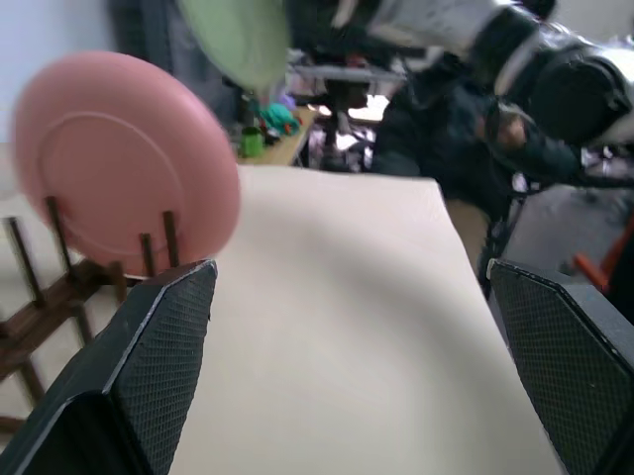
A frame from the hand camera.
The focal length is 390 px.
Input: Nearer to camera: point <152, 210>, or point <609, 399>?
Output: The closer one is point <609, 399>.
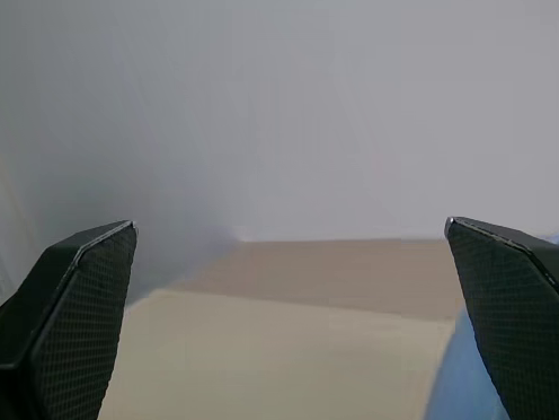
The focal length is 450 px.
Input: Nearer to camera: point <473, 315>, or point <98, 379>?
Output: The closer one is point <98, 379>.
